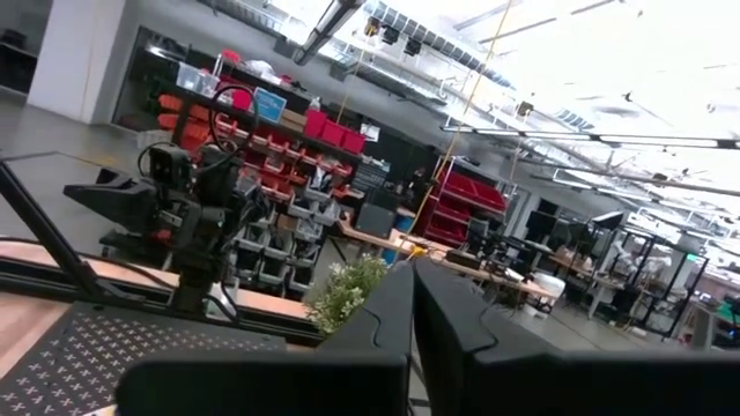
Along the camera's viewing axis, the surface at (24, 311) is 52 centimetres out.
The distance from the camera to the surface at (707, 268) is 427 centimetres.
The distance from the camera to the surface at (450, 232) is 461 centimetres.
